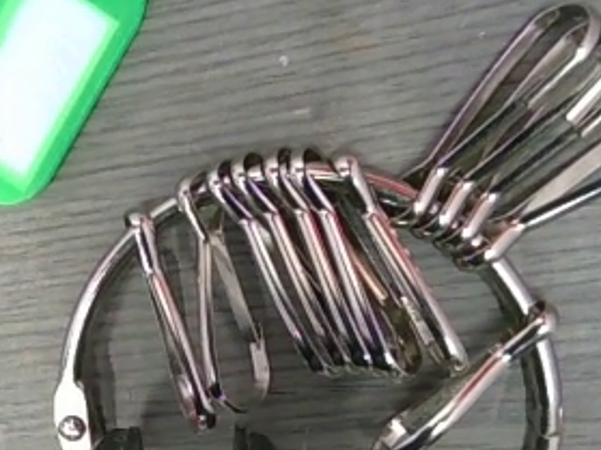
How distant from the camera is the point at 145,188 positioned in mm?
142

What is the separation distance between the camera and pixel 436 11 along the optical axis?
133 mm

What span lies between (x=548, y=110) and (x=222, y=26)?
50 mm

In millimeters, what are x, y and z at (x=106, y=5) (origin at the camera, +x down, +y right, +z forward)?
(-34, -31, 136)

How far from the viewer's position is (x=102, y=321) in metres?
0.146

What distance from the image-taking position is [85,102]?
5.44 inches

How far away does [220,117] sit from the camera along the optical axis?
0.139 metres

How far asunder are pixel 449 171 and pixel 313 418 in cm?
4.7

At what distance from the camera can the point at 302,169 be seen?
131mm

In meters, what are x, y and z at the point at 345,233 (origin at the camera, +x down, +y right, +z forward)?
(0.002, 0.007, 0.132)

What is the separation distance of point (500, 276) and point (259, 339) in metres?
0.040

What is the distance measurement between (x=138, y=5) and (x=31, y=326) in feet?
0.191

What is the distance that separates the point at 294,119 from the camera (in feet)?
0.451

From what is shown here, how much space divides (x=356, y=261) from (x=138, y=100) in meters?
0.044

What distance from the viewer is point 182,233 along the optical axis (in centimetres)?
14.2

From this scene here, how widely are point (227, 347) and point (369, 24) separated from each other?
56mm

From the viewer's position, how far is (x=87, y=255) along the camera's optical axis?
0.145 meters

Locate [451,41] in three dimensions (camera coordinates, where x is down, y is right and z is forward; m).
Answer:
(-0.026, 0.022, 0.133)
